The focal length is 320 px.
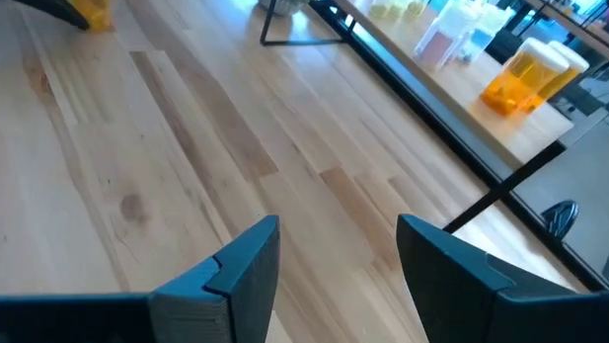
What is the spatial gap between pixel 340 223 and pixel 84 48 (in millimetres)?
360

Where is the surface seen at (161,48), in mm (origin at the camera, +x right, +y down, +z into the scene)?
(-190, -163, 427)

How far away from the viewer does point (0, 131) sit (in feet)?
0.923

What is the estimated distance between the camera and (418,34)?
389 mm

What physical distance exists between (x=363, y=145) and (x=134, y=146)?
287mm

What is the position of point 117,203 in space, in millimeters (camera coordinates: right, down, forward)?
(-161, 27, 278)

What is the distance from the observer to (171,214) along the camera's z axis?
0.289 m

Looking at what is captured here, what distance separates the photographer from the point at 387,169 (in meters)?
0.440

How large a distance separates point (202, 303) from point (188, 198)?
27.4 centimetres

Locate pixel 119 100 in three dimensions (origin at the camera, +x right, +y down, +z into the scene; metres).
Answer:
(-0.200, -0.077, 0.349)

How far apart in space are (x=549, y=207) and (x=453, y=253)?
612 millimetres

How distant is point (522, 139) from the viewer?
310mm

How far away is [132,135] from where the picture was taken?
12.86 inches

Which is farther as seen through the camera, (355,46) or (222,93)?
(355,46)

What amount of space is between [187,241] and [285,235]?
9.2 centimetres

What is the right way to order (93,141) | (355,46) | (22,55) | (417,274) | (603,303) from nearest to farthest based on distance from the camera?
(603,303), (417,274), (93,141), (22,55), (355,46)

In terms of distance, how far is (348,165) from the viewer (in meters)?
0.417

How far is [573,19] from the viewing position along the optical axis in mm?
2408

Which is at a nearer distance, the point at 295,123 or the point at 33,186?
the point at 33,186

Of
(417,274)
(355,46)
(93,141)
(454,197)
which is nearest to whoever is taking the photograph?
(417,274)

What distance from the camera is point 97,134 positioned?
31.3cm

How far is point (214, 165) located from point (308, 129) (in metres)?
0.145

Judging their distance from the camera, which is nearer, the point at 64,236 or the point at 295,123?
the point at 64,236
